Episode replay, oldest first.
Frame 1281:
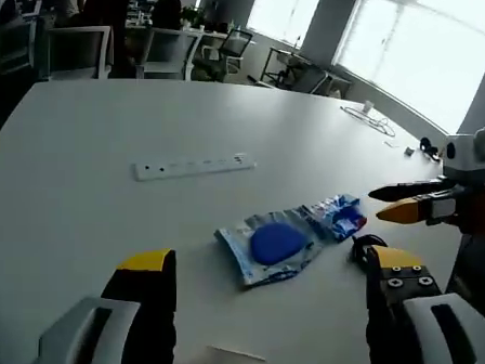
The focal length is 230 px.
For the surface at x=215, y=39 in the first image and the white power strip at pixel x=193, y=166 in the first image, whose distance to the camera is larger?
The surface at x=215, y=39 in the first image.
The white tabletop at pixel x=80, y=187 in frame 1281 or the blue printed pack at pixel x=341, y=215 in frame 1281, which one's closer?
The white tabletop.
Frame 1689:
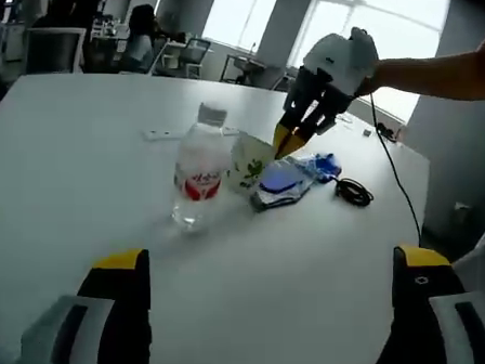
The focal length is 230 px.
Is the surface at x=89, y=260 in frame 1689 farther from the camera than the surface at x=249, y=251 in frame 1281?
Nope.
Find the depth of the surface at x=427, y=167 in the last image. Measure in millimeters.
Approximately 1175 millimetres.
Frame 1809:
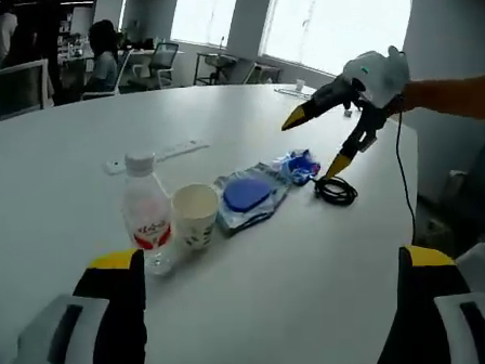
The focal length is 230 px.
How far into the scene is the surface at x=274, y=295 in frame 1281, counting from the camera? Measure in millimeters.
Approximately 332 millimetres.
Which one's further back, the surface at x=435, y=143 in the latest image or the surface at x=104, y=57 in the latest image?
The surface at x=435, y=143 in the latest image.
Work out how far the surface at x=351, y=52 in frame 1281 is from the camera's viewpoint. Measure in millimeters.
Approximately 2238 millimetres.
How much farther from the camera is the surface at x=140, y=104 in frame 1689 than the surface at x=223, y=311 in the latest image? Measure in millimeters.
360 millimetres.
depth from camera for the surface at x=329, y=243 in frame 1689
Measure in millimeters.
Approximately 371 millimetres.
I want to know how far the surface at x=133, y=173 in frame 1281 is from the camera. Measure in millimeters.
Approximately 450 millimetres.
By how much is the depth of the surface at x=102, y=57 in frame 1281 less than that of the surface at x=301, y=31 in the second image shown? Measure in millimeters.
1384 millimetres.
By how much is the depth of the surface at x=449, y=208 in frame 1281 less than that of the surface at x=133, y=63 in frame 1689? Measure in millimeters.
1313 millimetres.
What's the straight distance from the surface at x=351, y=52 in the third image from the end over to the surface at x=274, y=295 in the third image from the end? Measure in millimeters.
Approximately 2879 millimetres.
